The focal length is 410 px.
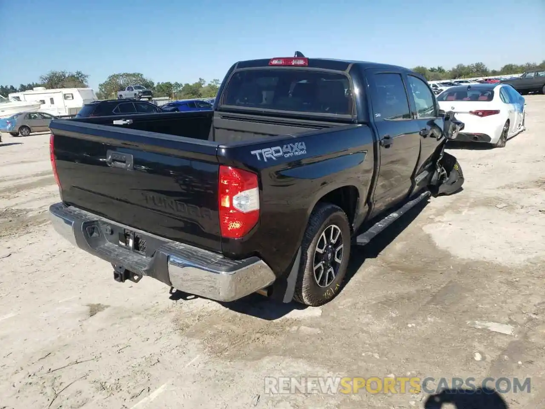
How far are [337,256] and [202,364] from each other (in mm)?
1515

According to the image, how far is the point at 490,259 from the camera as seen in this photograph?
457 centimetres

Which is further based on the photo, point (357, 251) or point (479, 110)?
point (479, 110)

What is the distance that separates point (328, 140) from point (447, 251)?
2502 millimetres

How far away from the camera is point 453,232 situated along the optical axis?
212 inches

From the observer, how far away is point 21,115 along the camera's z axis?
70.7 feet

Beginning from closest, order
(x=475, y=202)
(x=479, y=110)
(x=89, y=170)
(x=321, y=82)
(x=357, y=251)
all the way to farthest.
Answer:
(x=89, y=170), (x=321, y=82), (x=357, y=251), (x=475, y=202), (x=479, y=110)

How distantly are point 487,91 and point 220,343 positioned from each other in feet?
34.1

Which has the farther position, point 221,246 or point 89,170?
point 89,170

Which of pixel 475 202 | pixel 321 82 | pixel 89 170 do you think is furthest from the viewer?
pixel 475 202

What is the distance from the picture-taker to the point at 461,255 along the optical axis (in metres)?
4.70

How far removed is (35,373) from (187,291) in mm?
1214

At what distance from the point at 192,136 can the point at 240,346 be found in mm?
2542

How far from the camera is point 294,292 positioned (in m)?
3.25

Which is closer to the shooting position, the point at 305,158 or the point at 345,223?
the point at 305,158

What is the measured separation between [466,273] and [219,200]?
2979mm

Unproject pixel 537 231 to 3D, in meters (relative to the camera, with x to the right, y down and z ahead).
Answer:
(3.38, 0.34, 5.26)

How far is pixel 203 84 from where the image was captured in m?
79.2

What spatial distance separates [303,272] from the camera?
3.22 meters

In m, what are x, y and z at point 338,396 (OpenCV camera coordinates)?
(0.41, 1.21, 2.61)

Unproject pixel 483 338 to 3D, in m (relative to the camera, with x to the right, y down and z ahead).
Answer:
(1.61, 1.02, 3.16)

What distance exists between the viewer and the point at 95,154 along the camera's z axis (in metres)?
3.20

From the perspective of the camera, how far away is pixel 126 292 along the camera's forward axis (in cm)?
392
